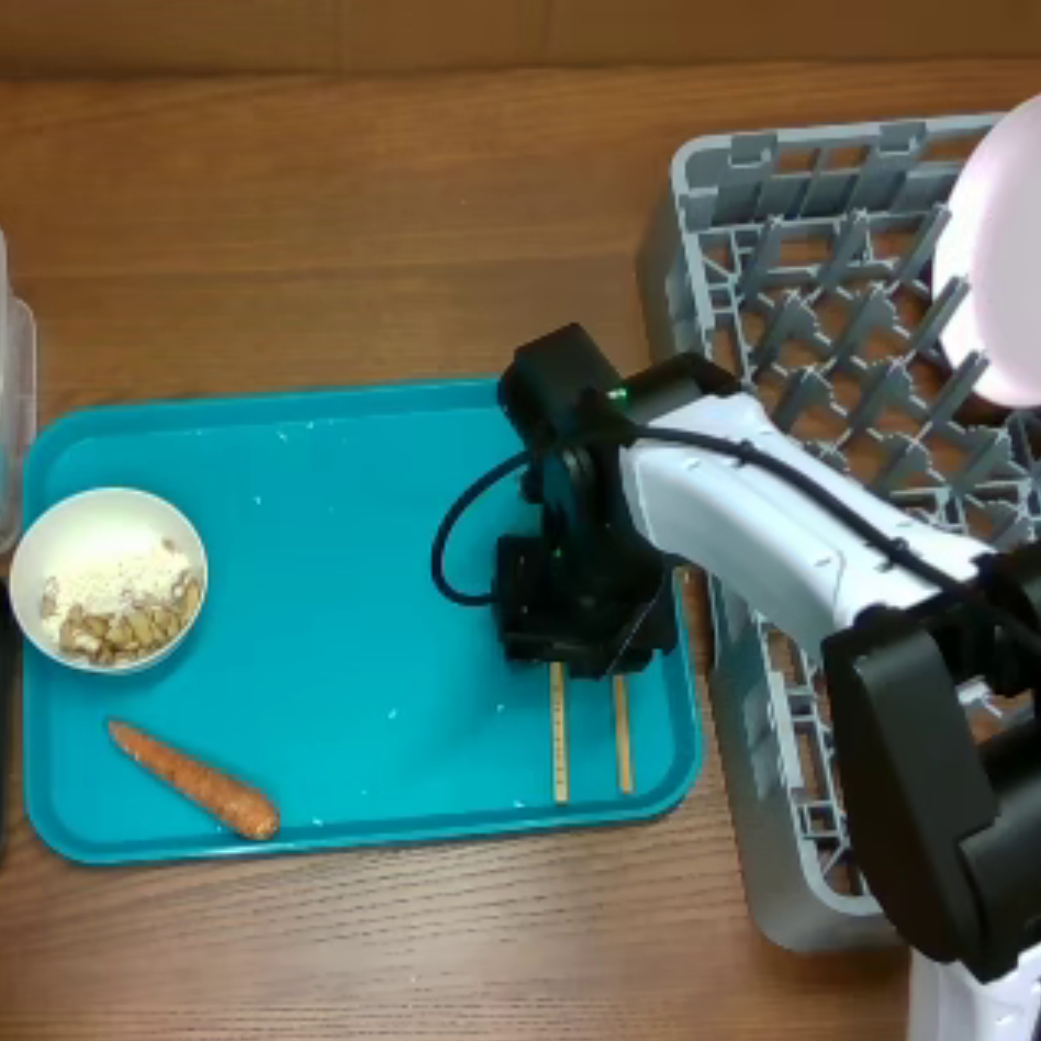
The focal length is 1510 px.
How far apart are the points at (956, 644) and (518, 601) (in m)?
0.329
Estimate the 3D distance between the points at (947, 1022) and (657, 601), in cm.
30.7
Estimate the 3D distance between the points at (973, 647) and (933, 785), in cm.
6.4
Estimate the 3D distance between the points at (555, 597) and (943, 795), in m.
0.341
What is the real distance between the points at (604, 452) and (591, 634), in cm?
17.5
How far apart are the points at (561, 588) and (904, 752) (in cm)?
32.9
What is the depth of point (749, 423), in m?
0.639
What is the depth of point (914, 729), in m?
0.492
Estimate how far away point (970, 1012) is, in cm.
56.5
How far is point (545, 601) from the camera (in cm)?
83.2
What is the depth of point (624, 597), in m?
0.793
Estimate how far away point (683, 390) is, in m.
0.675
